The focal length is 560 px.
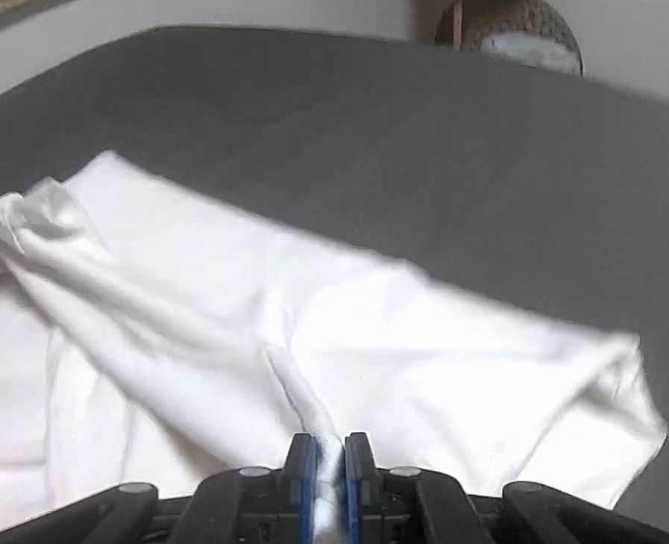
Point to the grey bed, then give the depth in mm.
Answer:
[546, 188], 310 mm

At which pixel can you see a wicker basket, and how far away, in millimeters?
(509, 22), 1485 millimeters

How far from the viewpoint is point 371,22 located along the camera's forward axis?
56.54 inches

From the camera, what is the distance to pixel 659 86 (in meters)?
1.40

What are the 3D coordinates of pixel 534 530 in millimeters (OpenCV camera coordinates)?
(28, 36, 69)

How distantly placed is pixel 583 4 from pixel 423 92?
1.35 m

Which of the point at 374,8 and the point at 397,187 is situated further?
the point at 374,8

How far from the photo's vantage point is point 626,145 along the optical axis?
0.36m

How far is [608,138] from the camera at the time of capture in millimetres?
367

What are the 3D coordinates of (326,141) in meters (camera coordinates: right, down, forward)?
(-0.006, -0.090, 0.378)

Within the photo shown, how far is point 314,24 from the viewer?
4.110ft

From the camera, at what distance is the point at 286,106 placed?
441 mm

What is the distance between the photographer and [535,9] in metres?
1.47

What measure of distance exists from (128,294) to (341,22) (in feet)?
4.24

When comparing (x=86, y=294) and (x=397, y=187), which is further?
(x=397, y=187)

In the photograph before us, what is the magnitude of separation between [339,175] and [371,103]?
0.13 m

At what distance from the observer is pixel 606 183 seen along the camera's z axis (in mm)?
313

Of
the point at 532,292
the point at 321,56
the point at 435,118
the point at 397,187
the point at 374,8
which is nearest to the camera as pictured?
the point at 532,292

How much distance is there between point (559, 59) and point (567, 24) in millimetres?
231

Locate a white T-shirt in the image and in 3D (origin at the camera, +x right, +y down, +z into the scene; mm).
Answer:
(189,337), at (-55, 25, 206)
